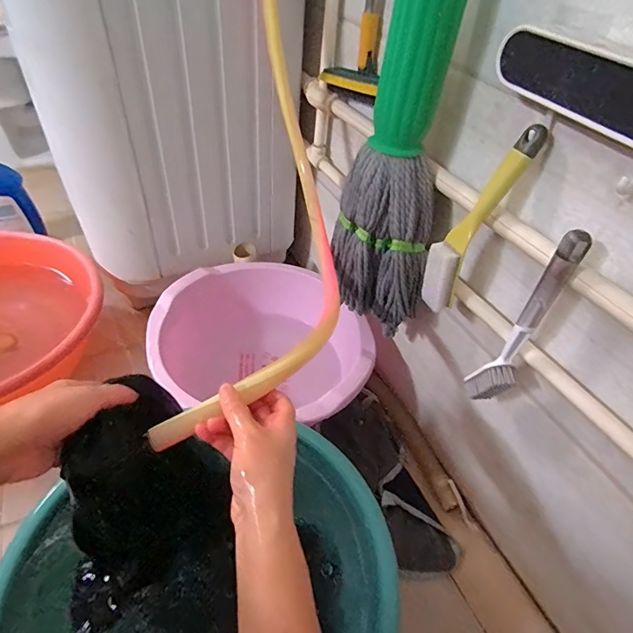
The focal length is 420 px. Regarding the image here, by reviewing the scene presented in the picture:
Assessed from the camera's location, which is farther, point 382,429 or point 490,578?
point 382,429

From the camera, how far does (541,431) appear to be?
0.53 meters

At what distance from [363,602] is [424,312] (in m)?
0.40

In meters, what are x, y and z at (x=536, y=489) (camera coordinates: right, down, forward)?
(0.293, 0.230, 0.558)

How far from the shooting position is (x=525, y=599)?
2.016 ft

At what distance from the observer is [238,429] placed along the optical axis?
341mm

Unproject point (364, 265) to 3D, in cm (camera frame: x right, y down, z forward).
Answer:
(6.8, -7.1, 58.8)

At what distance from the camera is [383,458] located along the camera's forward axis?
0.77m

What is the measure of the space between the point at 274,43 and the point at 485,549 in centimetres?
83.6

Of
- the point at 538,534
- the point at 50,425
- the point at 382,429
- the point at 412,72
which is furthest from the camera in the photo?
the point at 382,429

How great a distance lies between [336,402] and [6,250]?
2.652 feet

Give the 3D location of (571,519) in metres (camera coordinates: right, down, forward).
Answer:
(0.321, 0.256, 0.529)

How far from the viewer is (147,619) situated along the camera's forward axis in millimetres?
452

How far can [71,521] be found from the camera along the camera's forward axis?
0.49 meters

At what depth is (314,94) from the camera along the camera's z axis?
0.75 meters

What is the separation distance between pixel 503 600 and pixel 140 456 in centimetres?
56.2

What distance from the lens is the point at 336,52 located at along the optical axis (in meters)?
0.72

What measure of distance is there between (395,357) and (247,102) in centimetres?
53.7

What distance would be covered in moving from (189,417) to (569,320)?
0.41 meters

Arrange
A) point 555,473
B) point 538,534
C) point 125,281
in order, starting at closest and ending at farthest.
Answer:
point 555,473 < point 538,534 < point 125,281

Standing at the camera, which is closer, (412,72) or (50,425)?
(50,425)

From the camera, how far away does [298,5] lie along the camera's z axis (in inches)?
26.52

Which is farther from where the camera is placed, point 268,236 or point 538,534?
point 268,236
